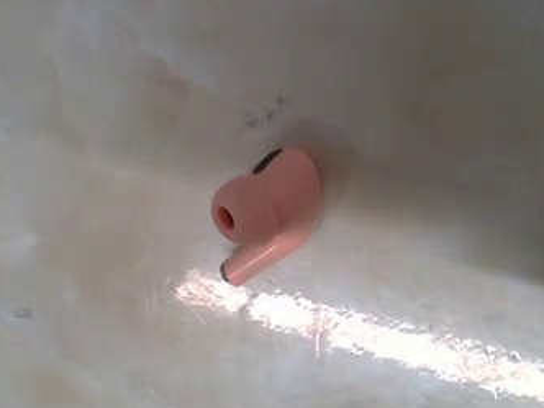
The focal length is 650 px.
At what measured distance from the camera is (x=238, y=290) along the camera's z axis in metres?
0.14

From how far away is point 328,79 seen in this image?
12.0 cm

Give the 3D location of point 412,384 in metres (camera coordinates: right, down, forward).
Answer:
(0.029, 0.037, 0.132)

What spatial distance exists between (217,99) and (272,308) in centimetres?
4.6

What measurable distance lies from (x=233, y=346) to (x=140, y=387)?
3.0 cm

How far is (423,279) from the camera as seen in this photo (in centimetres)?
12.5

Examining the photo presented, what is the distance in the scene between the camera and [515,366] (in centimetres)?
12.4

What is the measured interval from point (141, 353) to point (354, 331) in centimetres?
5.3

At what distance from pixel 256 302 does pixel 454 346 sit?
42 millimetres

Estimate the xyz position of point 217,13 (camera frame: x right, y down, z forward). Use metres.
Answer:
(-0.011, -0.036, 0.124)

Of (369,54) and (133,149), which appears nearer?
(369,54)

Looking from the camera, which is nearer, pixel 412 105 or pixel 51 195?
pixel 412 105

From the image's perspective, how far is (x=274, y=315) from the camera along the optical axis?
138mm

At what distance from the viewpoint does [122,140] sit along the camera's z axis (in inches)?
5.46

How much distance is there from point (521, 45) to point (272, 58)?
1.74 inches

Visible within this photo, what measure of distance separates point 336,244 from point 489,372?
0.128 ft

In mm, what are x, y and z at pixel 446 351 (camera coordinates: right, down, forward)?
(35, 29, 127)

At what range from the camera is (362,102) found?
0.12 metres

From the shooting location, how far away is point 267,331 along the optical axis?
0.14 meters

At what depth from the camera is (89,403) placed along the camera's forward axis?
0.16m
